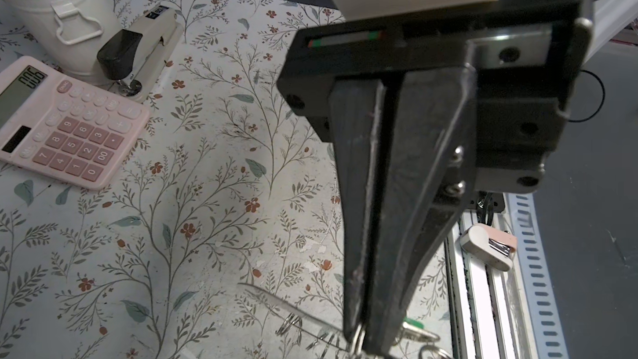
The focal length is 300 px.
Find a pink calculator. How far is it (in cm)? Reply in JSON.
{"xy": [41, 120], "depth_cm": 34.4}
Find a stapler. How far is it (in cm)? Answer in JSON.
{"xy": [133, 56], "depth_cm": 37.2}
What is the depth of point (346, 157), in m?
0.098
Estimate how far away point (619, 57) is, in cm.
59.6
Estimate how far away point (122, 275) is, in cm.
31.6
